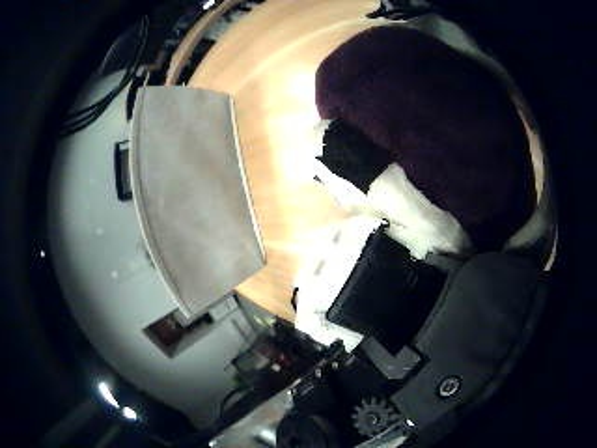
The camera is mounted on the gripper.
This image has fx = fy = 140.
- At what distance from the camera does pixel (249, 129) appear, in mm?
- It's about 180 mm away.
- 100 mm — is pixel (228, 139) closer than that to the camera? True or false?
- False
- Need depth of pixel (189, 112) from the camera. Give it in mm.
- Maybe 127 mm.
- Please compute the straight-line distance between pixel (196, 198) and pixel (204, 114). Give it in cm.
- Just about 12.4 cm.
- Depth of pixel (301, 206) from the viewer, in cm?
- 17.2 cm, roughly.
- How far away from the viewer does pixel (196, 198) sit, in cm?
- Around 15.3 cm.
